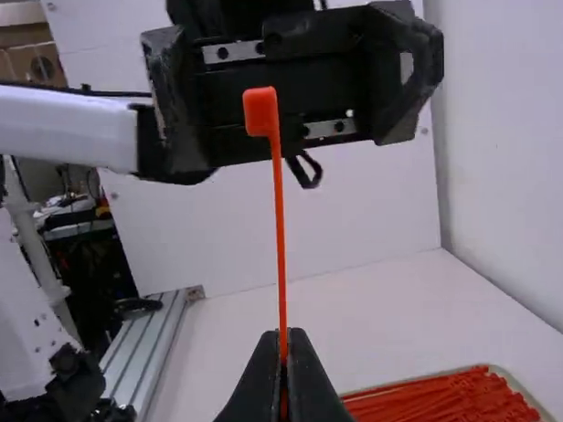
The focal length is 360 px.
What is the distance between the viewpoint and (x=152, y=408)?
552mm

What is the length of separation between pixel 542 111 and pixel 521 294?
0.34 meters

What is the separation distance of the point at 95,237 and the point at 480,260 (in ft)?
5.17

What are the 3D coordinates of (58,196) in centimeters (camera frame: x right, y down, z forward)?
(-119.3, -7.6, 190.9)

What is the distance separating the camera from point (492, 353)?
54.3cm

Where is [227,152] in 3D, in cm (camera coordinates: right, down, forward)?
(-2.8, -3.0, 18.6)

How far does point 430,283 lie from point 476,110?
0.37m

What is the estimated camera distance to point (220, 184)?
82.4 cm

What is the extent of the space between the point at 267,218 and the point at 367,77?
0.68 metres

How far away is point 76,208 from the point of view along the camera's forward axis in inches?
66.48

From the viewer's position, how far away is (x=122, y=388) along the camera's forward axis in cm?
57.4

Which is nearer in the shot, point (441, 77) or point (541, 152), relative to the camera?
point (441, 77)

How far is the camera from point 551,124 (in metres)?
0.55

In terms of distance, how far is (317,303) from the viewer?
775mm

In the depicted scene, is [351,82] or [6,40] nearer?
[351,82]

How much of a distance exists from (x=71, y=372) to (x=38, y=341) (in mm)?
51

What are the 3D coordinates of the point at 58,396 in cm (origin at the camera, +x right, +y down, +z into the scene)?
(-22.5, 18.7, 35.5)

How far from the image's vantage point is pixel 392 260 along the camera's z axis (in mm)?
897

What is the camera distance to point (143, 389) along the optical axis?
0.56 m

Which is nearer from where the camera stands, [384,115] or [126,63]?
[384,115]

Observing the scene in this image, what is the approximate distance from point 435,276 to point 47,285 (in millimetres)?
1044

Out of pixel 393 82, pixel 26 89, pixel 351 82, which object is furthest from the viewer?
pixel 26 89

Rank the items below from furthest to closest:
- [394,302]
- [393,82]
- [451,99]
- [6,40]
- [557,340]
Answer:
1. [6,40]
2. [451,99]
3. [394,302]
4. [557,340]
5. [393,82]
